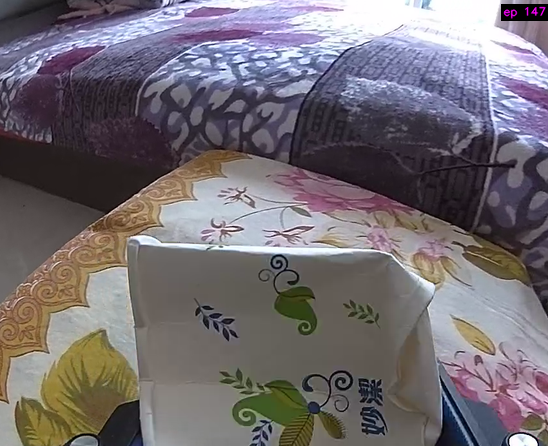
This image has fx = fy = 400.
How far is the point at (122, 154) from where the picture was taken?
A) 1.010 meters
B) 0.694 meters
B) 0.694 meters
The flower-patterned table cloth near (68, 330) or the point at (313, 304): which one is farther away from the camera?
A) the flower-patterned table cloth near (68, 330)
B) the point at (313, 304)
A) the flower-patterned table cloth near (68, 330)
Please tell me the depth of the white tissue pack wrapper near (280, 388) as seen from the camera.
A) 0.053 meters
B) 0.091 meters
B) 0.091 meters
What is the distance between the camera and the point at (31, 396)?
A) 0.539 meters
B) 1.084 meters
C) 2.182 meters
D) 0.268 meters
D) 0.268 meters
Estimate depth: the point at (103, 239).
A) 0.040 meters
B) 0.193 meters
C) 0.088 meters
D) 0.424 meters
D) 0.424 meters
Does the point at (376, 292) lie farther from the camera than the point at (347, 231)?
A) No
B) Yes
A) No
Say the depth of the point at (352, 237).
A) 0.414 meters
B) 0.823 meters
A) 0.414 meters
